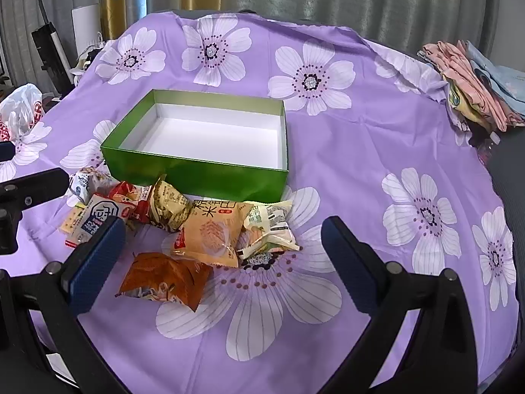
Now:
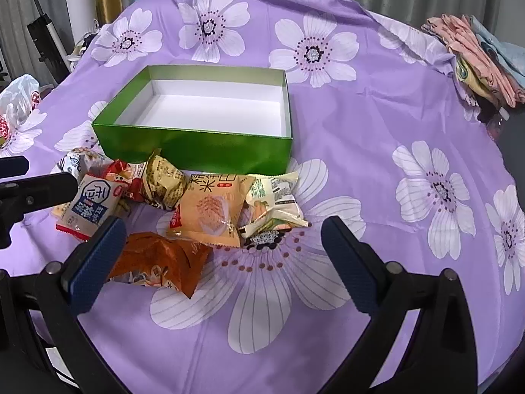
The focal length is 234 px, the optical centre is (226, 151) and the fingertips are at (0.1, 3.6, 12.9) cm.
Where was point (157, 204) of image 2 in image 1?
[162, 226]
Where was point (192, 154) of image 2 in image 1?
[195, 180]
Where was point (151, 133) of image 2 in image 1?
[157, 160]
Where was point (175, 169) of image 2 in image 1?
[180, 195]
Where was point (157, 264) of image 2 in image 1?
[164, 281]
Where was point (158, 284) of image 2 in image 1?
[164, 298]
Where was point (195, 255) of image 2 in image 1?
[198, 273]
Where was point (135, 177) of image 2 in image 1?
[141, 199]
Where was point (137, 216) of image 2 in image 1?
[143, 236]
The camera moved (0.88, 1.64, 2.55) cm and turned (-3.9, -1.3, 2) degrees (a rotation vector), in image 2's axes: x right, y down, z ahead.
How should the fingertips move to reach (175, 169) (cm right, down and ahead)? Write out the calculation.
In image 1: (180, 195)
Lens distortion: small
With the camera's turn undone = (180, 195) rotated by (3.9, 1.3, -2) degrees = (187, 180)
Shift in x = 187 - 175 = 12 px
Pixels from centre = 187 - 226 = -39 px
Depth = (focal length · move right - pixels from centre · move ahead) / shift = (234 · 0.88 - (-39) · 2.55) / 12 = (205.92 - (-99.45)) / 12 = 305.37 / 12 = 25.4 cm
Right of the camera = (x - centre x) · depth / focal length = (175 - 226) · 25.4 / 234 = -5.5 cm
Down from the camera = (y - centre y) · depth / focal length = (169 - 151) · 25.4 / 234 = 2.0 cm
Offset = (right, down, depth) - fingertips = (-5.5, 2.0, 25.4) - (0.1, 3.6, 12.9) = (-5.6, -1.6, 12.5) cm
Between the fingers? no
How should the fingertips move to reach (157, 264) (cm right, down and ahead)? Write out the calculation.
In image 1: (164, 281)
Lens distortion: large, but it mostly cancels out here
With the camera's turn undone = (164, 281) rotated by (3.9, 1.3, -2) degrees = (176, 262)
Shift in x = 176 - 157 = 19 px
Pixels from centre = 176 - 226 = -50 px
Depth = (focal length · move right - pixels from centre · move ahead) / shift = (234 · 0.88 - (-50) · 2.55) / 19 = (205.92 - (-127.5)) / 19 = 333.42 / 19 = 17.5 cm
Right of the camera ≈ -5.9 cm
Down from the camera ≈ 9.6 cm
Offset = (right, down, depth) - fingertips = (-5.9, 9.6, 17.5) - (0.1, 3.6, 12.9) = (-6.0, 6.0, 4.6) cm
Between the fingers? no
